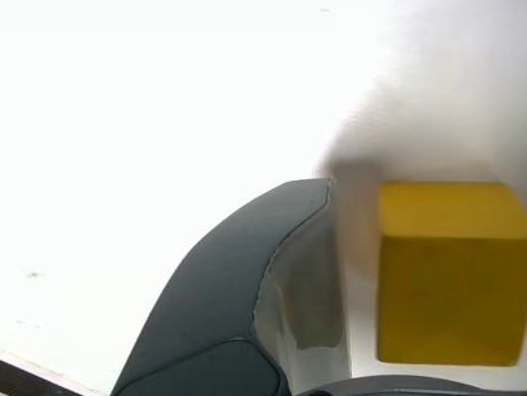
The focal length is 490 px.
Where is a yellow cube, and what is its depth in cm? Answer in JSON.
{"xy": [460, 241], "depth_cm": 12.0}
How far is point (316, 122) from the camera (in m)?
0.150
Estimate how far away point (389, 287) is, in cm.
12.7
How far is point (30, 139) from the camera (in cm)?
15.8
